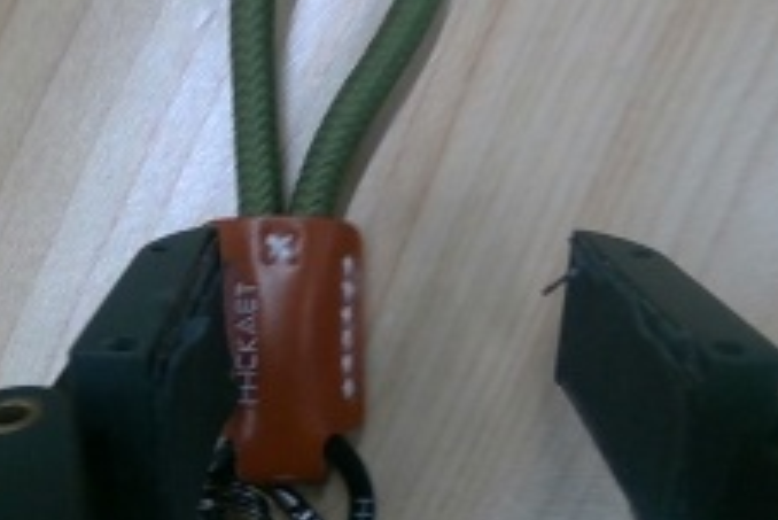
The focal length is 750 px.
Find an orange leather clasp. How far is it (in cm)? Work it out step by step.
Pixel: (290, 256)
Edge pixels: (289, 219), (302, 480)
Apparent size = sqrt((302 - 289)**2 + (480 - 219)**2) = 261 px
Physical size ~ 3.9 cm
Depth = focal length * physical size / apparent size = 750 * 3.9 / 261 = 11.2 cm
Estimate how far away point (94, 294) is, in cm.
12.1
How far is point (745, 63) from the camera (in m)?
0.123
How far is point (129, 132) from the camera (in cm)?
12.2
